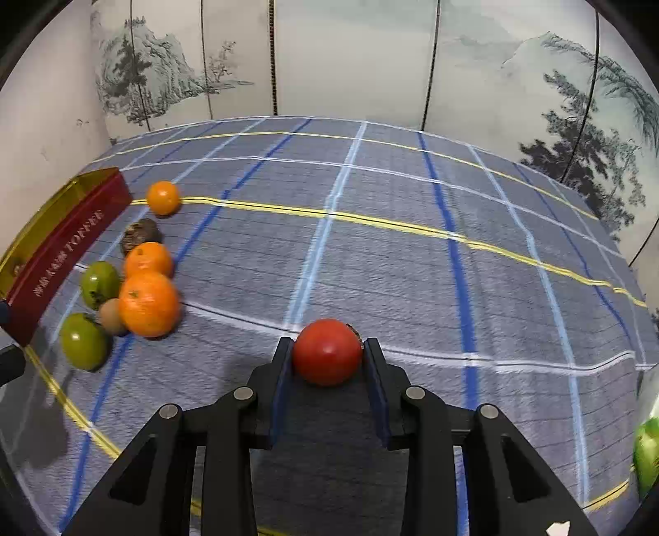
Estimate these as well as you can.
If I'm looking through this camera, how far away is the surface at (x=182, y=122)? ~38.2 in
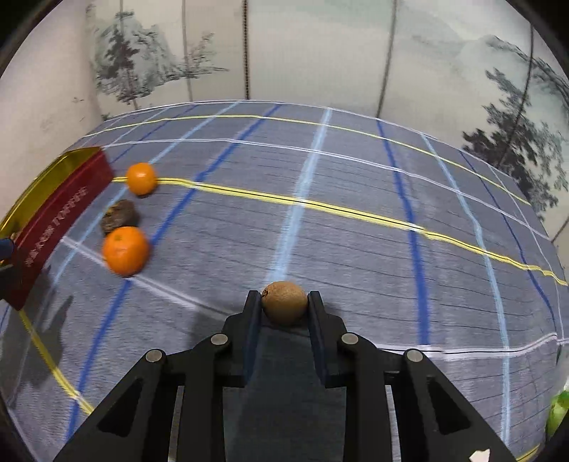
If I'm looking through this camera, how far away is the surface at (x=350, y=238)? ~6.4 in
